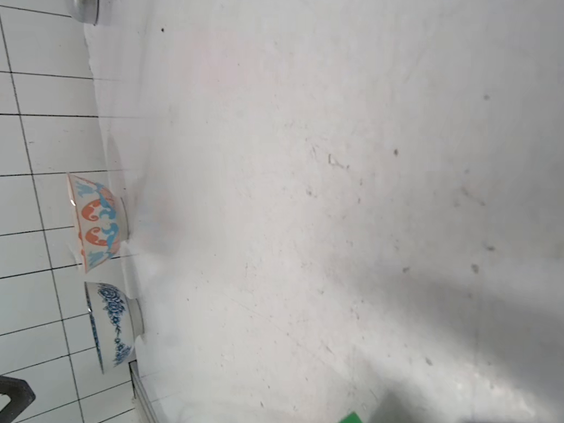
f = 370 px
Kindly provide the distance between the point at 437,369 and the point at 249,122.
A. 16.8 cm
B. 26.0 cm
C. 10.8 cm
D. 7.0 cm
C
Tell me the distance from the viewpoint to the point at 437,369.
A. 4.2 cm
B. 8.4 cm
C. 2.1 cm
B
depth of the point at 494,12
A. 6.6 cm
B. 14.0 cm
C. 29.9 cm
A
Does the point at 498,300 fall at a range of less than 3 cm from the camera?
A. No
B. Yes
A
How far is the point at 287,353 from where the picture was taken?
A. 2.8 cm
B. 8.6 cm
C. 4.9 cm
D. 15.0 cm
D
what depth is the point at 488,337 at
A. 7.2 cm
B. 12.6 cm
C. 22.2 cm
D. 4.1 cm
A
